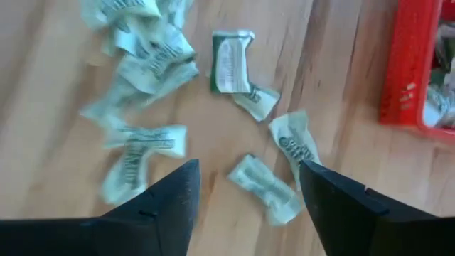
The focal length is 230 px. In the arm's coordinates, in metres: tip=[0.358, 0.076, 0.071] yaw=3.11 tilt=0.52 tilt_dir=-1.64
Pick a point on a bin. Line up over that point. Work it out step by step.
Bin: at (411, 64)
Going straight down, the gripper lands at: (242, 167)
Gap right in the picture ≈ 0.119 m
Gap up in the picture ≈ 0.073 m
Picture right, in the arm's axes = (cos(yaw), sin(yaw)) = (cos(3.11), sin(3.11)) = (-1.000, 0.032)
Picture up, in the arm's axes = (-sin(yaw), cos(yaw)) = (-0.032, -1.000)
Move = gap right × picture right + gap up × picture up = 0.119 × (-1.000, 0.032) + 0.073 × (-0.032, -1.000) = (-0.121, -0.069) m
New position = tip + move = (0.358, 0.076) + (-0.121, -0.069) = (0.237, 0.007) m
Length of the move = √((-0.121)² + (-0.069)²) = 0.139 m
Lined up already (within 0.02 m)? 0.139 ≥ 0.02, so no
